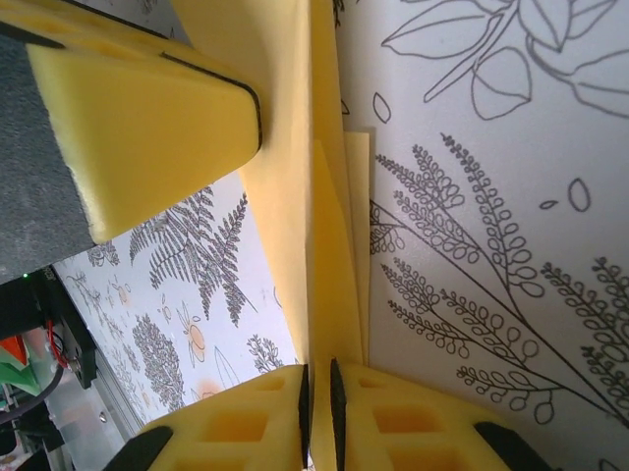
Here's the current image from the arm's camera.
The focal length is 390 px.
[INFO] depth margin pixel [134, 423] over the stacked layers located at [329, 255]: 20 cm.
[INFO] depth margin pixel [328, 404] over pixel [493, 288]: 3 cm.
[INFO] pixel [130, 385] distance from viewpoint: 25 cm.
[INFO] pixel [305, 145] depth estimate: 8 cm.
